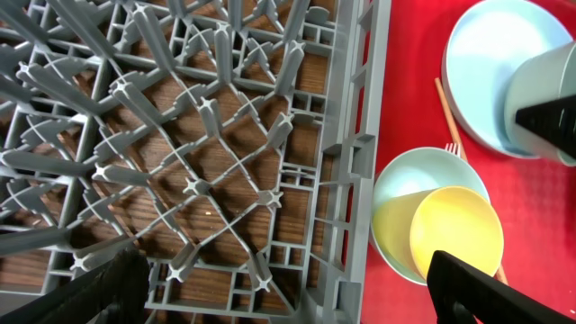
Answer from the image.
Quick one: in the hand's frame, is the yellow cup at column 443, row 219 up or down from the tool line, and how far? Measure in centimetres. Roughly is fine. Down 8 centimetres
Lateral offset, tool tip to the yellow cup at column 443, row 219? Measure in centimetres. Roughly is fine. Right 14 centimetres
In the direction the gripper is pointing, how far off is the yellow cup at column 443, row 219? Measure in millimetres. 137 millimetres
